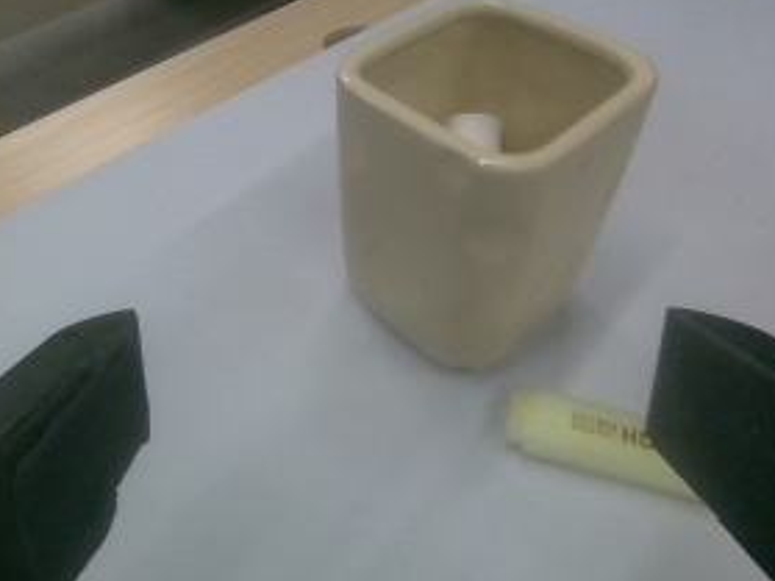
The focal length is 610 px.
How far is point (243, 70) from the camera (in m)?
0.433
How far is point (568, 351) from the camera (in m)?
0.250
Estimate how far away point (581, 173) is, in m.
0.177
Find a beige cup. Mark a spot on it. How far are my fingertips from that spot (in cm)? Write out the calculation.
Where the fingertips would meet: at (391, 340), depth ≈ 11.4 cm
Beige cup: at (470, 218), depth ≈ 17.4 cm
Ahead = object depth - fingertip depth = 17.4 - 11.4 = 6.0 cm
Right of the fingertips ≈ 2.8 cm
Down from the fingertips ≈ -3.1 cm
Distance = √(ahead² + right² + down²) = √(6.0² + 2.8² + (-3.1)²) = 7.3 cm
